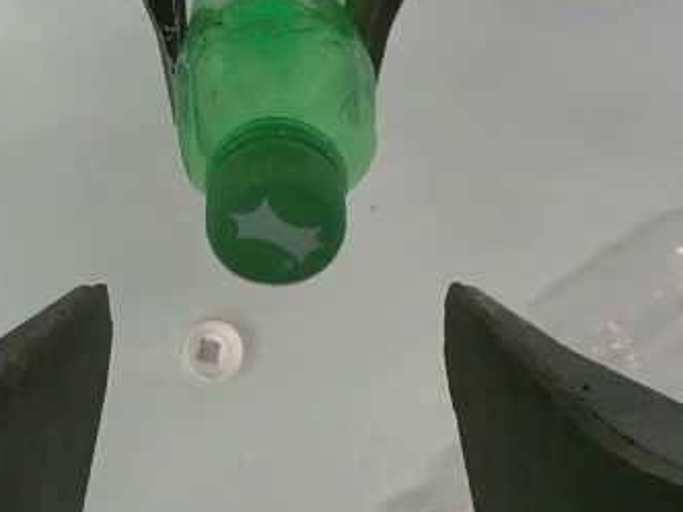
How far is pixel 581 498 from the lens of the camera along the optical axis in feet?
0.278

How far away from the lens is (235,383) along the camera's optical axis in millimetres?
422

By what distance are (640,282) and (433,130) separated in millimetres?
178

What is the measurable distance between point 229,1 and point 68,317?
0.417ft

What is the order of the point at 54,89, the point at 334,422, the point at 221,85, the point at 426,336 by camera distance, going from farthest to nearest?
the point at 426,336, the point at 334,422, the point at 54,89, the point at 221,85

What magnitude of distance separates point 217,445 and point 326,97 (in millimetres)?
262

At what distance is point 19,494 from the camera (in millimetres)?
99

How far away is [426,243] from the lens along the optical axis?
48.9 cm

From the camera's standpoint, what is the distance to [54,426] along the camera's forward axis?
113mm

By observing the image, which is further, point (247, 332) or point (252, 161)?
point (247, 332)

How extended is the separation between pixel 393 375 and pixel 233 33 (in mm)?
295

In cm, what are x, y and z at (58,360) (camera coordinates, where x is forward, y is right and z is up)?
(11.4, -4.1, -1.5)

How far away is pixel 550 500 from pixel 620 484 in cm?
2.0

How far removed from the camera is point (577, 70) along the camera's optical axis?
0.568 meters

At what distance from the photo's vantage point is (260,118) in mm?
183

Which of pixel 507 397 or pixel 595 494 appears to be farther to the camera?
pixel 507 397

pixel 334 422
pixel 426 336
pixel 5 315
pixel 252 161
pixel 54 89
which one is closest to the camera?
pixel 252 161

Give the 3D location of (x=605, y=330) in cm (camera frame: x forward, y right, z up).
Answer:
(53.2, 16.8, -4.7)

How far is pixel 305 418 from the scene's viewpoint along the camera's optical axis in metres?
0.436

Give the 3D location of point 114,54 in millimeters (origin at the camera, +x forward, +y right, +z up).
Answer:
(422, -123, 109)

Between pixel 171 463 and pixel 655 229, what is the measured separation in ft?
1.201

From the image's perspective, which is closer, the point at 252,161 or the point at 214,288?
the point at 252,161

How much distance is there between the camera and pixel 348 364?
0.453 metres
